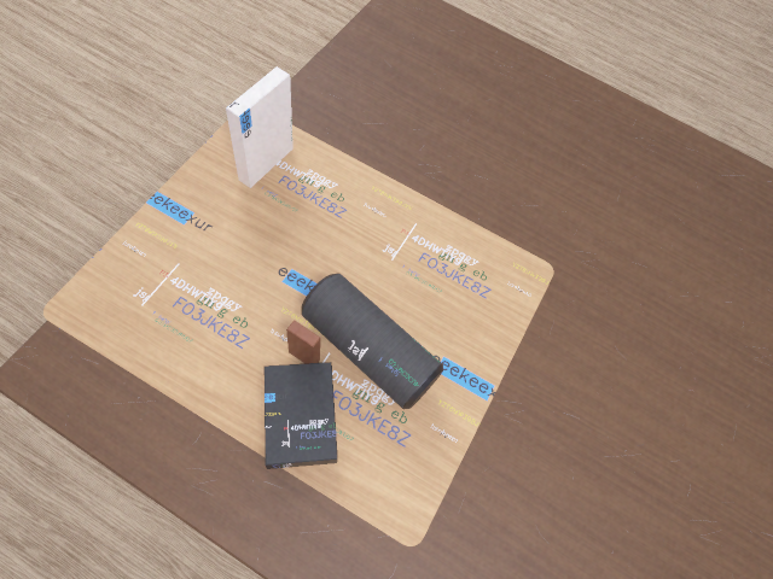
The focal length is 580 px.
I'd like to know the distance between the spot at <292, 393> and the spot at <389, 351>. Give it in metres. 0.092 m.
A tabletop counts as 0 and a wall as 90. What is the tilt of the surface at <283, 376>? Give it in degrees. 0 deg.
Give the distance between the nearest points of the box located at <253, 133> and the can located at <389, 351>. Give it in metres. 0.148 m.
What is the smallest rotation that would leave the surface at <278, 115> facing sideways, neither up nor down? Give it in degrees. 0 deg.
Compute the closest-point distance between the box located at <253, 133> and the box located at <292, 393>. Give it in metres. 0.206 m.
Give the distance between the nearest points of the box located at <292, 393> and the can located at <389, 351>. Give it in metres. 0.013 m.
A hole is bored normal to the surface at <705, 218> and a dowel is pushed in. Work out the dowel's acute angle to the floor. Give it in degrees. 90 deg.
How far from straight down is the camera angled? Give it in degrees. 27 deg.
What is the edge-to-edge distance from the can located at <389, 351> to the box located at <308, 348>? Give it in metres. 0.013 m.
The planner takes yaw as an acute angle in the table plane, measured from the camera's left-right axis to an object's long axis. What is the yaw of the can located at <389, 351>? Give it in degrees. 42 deg.
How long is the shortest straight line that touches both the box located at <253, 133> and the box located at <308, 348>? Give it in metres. 0.183 m.
